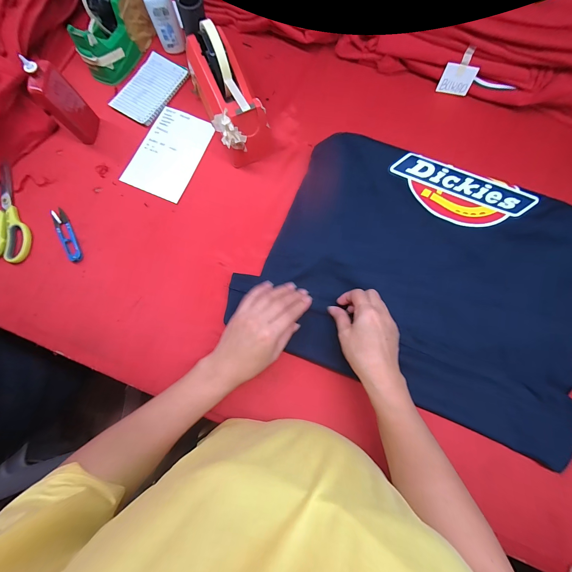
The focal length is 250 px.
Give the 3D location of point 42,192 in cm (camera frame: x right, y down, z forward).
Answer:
(-41.5, -15.9, 43.2)

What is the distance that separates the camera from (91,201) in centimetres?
42.0

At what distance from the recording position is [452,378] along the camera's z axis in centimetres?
37.6

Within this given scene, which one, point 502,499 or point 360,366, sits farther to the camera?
point 502,499

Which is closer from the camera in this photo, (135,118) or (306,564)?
(306,564)

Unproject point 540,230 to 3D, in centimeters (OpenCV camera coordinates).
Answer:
(39.9, -8.7, 39.7)

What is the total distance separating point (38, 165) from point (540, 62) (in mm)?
859

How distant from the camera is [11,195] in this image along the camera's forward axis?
1.395 ft

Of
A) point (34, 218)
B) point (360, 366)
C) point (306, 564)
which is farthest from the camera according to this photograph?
point (34, 218)

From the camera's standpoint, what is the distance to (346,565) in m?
0.16

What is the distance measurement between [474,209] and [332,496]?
461 mm

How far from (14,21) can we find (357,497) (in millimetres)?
846

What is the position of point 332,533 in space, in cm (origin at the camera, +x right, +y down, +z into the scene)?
(3.2, 16.9, 17.3)

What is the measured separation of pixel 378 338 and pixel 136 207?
0.42 m

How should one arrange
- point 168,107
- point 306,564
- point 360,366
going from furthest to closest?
1. point 168,107
2. point 360,366
3. point 306,564

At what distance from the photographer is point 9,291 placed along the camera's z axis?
400 mm

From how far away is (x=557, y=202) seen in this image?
40.8 centimetres

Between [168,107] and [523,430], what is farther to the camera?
[168,107]

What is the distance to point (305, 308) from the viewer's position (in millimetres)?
338

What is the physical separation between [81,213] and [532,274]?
724mm

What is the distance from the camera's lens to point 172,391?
0.983ft

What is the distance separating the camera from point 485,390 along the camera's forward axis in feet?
1.21

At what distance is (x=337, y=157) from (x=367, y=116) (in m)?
0.13
